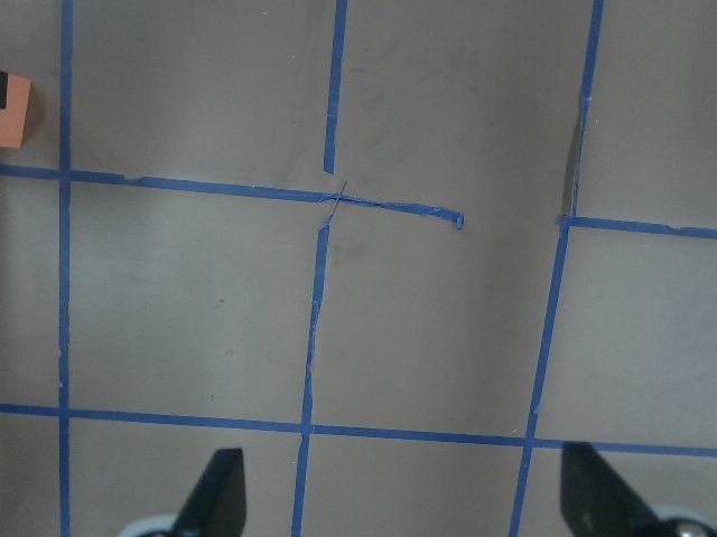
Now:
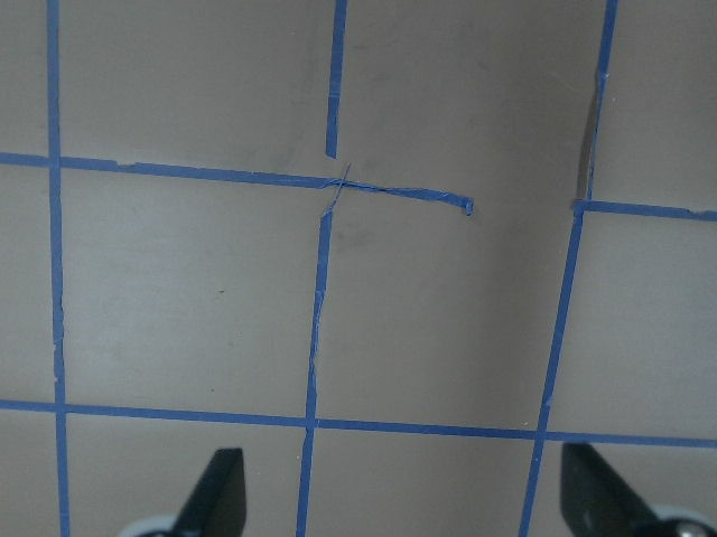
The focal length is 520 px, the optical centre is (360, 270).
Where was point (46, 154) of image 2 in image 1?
[57, 168]
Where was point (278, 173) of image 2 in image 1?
[278, 188]
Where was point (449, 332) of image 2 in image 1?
[441, 342]
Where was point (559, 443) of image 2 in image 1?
[547, 449]
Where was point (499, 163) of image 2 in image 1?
[488, 181]
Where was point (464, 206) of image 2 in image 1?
[455, 220]
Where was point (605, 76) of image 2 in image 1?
[588, 99]
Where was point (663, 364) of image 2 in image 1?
[646, 373]
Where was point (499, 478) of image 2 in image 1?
[488, 484]
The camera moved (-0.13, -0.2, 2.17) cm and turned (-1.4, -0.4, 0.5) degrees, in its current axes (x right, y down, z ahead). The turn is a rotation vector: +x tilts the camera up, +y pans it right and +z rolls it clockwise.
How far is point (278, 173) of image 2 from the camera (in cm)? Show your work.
In image 1: (278, 188)
Lens distortion: small
With the camera's turn undone = (278, 188) rotated by (1.4, 0.4, -0.5) degrees = (281, 176)
Disparity in x = 281 - 278 = 3 px, too small to triangulate
Depth by eye ~ 47.4 cm
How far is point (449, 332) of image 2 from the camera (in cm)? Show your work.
In image 1: (441, 342)
Lens distortion: small
With the camera's turn undone = (441, 342) rotated by (1.4, 0.4, -0.5) degrees = (445, 328)
Disparity in x = 445 - 449 = -4 px, too small to triangulate
Depth by eye ~ 51.2 cm
